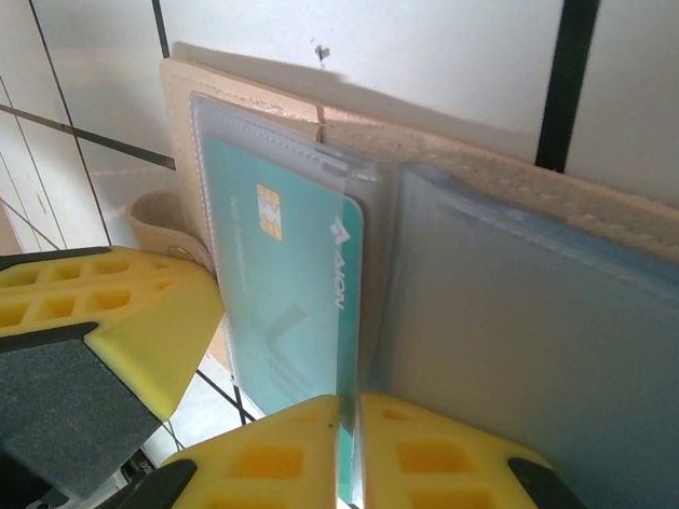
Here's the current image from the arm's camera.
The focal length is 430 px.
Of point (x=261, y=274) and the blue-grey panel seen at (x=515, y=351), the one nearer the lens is the blue-grey panel seen at (x=515, y=351).
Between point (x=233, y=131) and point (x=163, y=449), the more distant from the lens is point (x=163, y=449).
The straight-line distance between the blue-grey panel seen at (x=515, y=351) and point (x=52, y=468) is 116 mm.
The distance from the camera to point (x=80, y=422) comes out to 106 mm.
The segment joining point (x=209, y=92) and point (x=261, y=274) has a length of 44 mm.
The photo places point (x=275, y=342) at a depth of 113 mm.
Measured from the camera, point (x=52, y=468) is 108 mm away.
